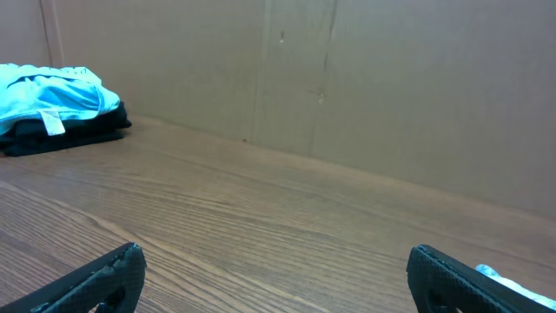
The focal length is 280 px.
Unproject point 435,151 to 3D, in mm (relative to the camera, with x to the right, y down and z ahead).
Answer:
(321, -7, 561)

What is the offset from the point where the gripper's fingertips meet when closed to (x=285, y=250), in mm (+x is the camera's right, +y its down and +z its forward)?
(13, 91, 276)

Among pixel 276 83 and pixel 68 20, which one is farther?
pixel 68 20

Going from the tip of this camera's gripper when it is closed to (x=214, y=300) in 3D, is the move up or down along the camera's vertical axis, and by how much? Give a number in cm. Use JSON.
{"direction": "down", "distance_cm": 11.7}

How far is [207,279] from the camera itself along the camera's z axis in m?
0.316

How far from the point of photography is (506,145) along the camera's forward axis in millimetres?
514

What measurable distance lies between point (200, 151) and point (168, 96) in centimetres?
22.9

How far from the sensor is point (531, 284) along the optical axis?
0.362 metres

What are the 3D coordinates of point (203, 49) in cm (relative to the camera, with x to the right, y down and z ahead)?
(-17.0, -24.9, 66.5)

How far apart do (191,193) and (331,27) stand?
409 millimetres

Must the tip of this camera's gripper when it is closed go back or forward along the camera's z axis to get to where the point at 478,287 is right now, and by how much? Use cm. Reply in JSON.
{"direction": "back", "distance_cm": 3.1}

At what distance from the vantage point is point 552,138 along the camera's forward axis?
1.596ft

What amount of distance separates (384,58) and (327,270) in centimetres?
40.5

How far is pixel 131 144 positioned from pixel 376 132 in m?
0.527

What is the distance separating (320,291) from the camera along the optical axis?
318 mm

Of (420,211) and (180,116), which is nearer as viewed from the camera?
(420,211)

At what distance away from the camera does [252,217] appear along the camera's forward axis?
428 mm

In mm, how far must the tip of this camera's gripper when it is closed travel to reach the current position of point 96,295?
51

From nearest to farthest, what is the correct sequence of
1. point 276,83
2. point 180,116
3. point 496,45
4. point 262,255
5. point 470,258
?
point 262,255 → point 470,258 → point 496,45 → point 276,83 → point 180,116

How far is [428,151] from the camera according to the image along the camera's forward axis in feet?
1.855

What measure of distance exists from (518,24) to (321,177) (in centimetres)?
41.1

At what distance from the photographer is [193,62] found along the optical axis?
2.248ft

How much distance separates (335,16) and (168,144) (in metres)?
0.443

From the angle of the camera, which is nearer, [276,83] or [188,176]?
[188,176]

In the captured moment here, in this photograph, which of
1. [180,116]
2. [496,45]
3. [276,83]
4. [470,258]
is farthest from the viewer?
[180,116]

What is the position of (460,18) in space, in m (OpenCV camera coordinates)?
(0.314, -0.232, 0.474)

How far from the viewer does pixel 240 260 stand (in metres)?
0.347
